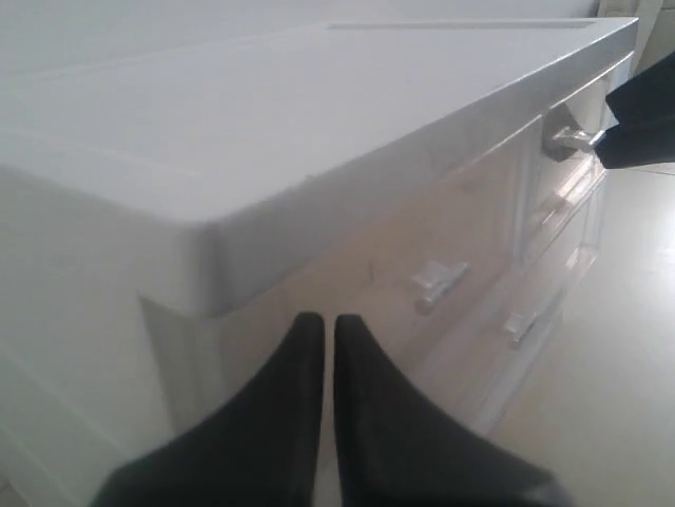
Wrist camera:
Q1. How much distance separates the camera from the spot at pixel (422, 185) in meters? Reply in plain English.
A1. About 0.134 meters from the camera.

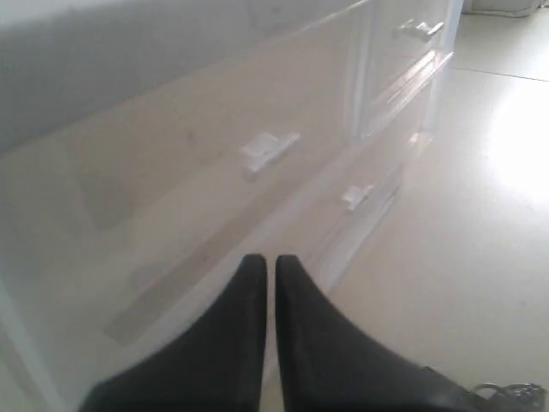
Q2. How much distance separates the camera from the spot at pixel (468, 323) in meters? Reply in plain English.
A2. About 0.329 meters from the camera.

